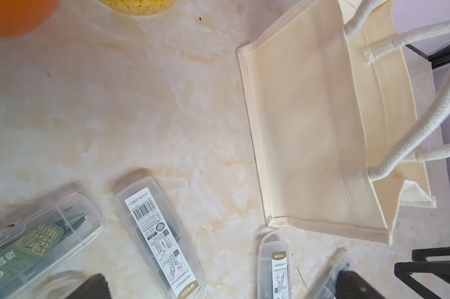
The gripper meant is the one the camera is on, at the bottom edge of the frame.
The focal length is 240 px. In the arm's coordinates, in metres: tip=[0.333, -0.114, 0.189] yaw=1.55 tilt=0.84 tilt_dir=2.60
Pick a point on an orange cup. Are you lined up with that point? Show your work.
Orange cup: pixel (4, 2)
Where the gripper would land if it went straight down: (139, 245)
Error right in the image: about -0.114 m
Error up in the image: about 0.167 m
Image right, in the arm's axes = (cos(yaw), sin(yaw)) = (cos(1.55), sin(1.55)) = (0.021, 1.000)
Image up, in the arm's axes = (-sin(yaw), cos(yaw)) = (-1.000, 0.021)
Move = error right * image right + error up * image up = -0.114 * (0.021, 1.000) + 0.167 * (-1.000, 0.021) = (-0.169, -0.110) m
Target = tip + move = (0.333, -0.114) + (-0.169, -0.110) = (0.164, -0.224) m
Length of the move = sqrt((-0.169)^2 + (-0.110)^2) = 0.202 m
Lined up (within 0.02 m)? 0.202 >= 0.02, so no
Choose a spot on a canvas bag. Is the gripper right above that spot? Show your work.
Canvas bag: pixel (335, 125)
Where the gripper would land if it went straight down: (139, 245)
Error right in the image: about 0.150 m
Error up in the image: about 0.103 m
Image right, in the arm's axes = (cos(yaw), sin(yaw)) = (cos(1.55), sin(1.55)) = (0.021, 1.000)
Image up, in the arm's axes = (-sin(yaw), cos(yaw)) = (-1.000, 0.021)
Move = error right * image right + error up * image up = 0.150 * (0.021, 1.000) + 0.103 * (-1.000, 0.021) = (-0.100, 0.152) m
Target = tip + move = (0.333, -0.114) + (-0.100, 0.152) = (0.233, 0.038) m
Length of the move = sqrt((-0.100)^2 + 0.152^2) = 0.182 m
Lined up (within 0.02 m)? 0.182 >= 0.02, so no
